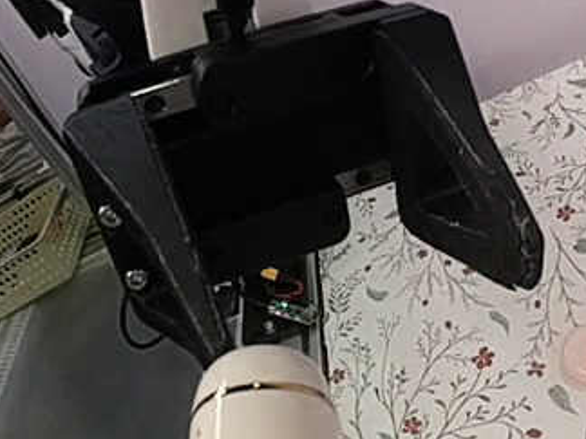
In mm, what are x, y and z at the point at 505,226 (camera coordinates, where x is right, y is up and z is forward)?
(45, -2, 127)

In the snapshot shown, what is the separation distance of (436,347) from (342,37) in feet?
1.254

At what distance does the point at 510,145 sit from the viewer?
0.633 m

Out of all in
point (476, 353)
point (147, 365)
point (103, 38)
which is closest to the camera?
point (103, 38)

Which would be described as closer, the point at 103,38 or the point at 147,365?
the point at 103,38

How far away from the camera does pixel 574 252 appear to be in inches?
19.40

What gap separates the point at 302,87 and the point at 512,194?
0.070m

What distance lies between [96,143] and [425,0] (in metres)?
0.645

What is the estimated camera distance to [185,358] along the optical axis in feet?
2.085

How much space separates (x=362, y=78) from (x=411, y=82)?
2.5 centimetres

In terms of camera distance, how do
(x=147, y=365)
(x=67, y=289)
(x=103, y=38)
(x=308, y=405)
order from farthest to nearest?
(x=67, y=289), (x=147, y=365), (x=103, y=38), (x=308, y=405)

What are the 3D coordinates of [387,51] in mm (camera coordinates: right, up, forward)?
(26, 45, 160)

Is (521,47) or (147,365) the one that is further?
(521,47)

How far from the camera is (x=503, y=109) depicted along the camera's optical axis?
2.252 feet

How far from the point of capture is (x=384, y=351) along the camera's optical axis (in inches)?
20.43

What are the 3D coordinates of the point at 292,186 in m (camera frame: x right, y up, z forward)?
(0.000, 0.010, 0.192)

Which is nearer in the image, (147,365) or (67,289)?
(147,365)

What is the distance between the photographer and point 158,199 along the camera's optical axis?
131mm

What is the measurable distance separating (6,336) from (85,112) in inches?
32.86

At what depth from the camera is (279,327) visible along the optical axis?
59.0cm

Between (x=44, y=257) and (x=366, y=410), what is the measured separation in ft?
1.871

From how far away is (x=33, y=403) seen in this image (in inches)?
27.52

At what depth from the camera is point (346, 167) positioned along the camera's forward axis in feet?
0.646
